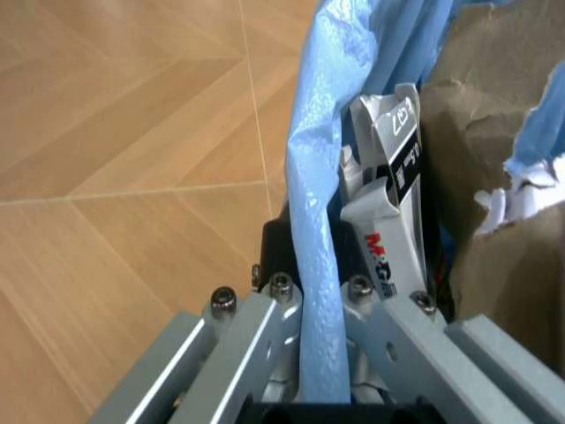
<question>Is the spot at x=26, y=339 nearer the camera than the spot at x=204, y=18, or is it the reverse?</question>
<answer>spot at x=26, y=339</answer>
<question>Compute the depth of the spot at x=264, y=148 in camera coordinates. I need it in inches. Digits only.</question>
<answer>27.1</answer>
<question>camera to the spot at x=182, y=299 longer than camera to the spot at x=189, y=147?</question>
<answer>nope</answer>
